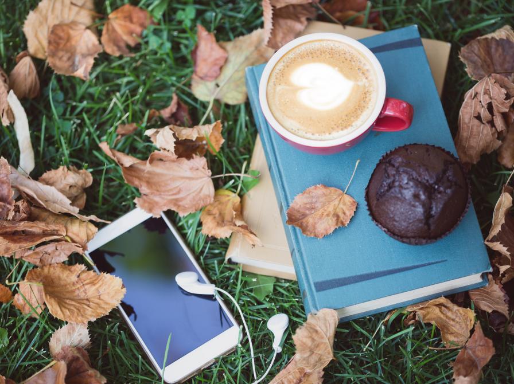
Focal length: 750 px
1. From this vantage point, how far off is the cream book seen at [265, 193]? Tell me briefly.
Roughly 0.632 metres.
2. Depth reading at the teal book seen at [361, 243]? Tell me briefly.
Close to 0.576 metres.
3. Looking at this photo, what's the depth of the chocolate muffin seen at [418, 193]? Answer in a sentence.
The chocolate muffin seen at [418, 193] sits about 0.519 metres away.
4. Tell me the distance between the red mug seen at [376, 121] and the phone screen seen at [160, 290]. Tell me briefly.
Somewhere around 0.225 metres.
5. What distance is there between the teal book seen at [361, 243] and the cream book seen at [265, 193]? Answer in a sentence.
It comes to 0.100 metres.
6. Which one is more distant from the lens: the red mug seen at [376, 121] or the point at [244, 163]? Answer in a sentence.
The point at [244, 163] lies farther out.
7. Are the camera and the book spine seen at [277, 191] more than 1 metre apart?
No
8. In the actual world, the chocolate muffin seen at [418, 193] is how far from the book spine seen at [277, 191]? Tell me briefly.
Approximately 0.132 metres.
